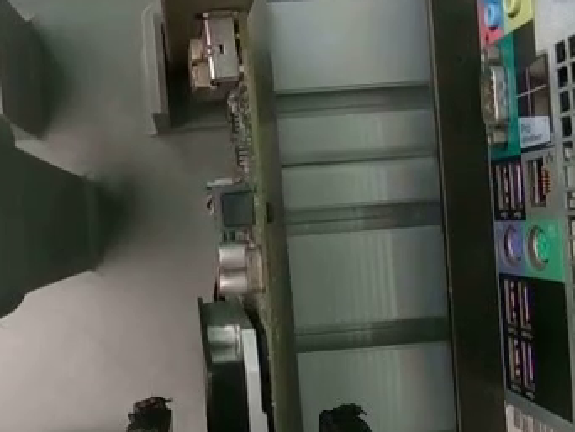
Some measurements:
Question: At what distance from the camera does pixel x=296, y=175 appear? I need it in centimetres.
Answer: Roughly 22.6 centimetres from the viewpoint.

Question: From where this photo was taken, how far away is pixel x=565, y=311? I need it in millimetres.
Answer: It's 179 millimetres away.

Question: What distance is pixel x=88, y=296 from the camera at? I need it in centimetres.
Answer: Pixel x=88, y=296 sits about 21.0 centimetres away.

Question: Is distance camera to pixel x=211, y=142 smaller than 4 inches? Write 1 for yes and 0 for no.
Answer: 0

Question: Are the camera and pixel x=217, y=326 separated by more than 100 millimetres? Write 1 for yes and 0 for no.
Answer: 1

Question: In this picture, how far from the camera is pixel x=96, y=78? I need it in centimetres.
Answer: It's 21.2 centimetres away.

